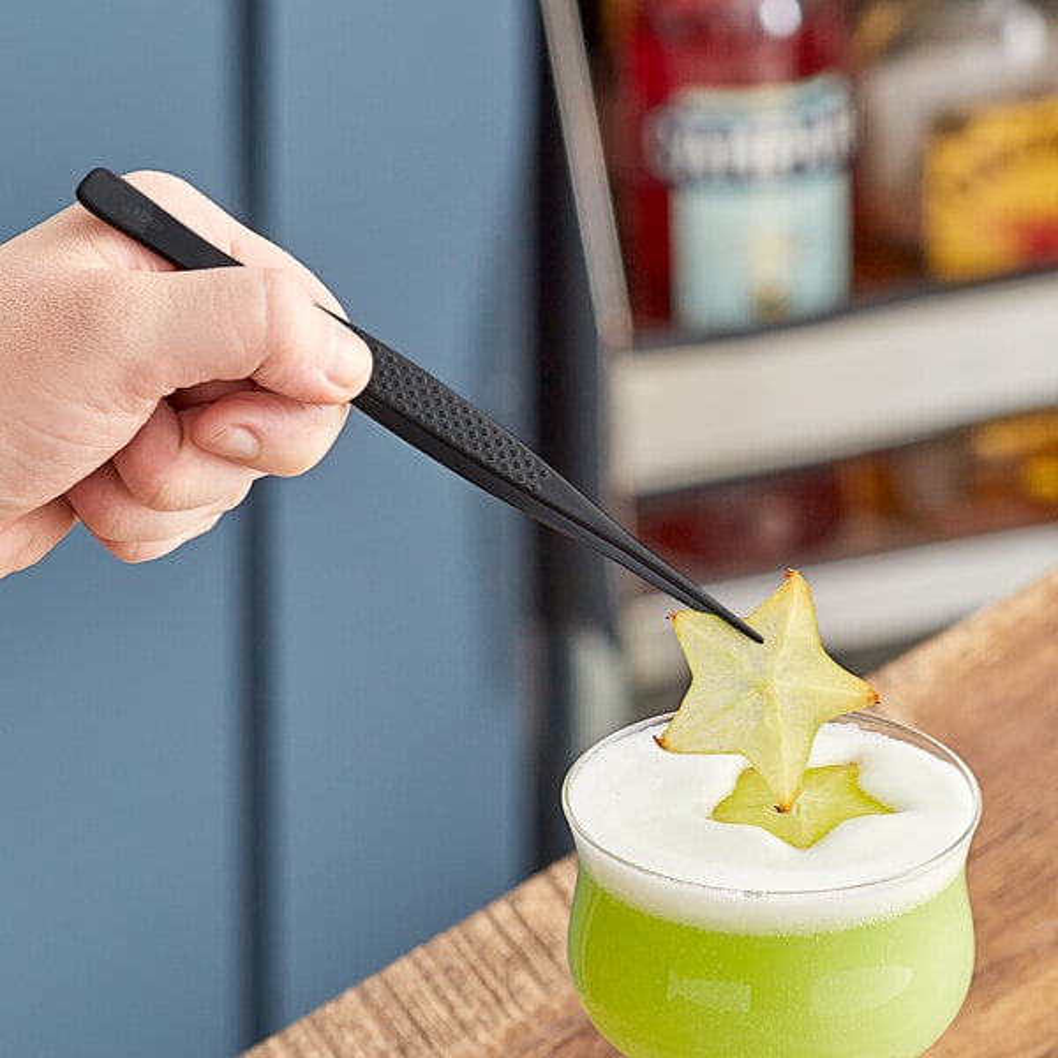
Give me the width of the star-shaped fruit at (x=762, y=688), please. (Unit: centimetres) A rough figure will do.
5
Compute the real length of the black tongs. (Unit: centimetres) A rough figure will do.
17
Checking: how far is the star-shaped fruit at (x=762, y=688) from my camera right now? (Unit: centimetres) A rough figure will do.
67
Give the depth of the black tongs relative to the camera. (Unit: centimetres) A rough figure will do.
68
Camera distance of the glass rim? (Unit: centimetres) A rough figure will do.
65
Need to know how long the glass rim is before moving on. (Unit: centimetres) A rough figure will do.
9
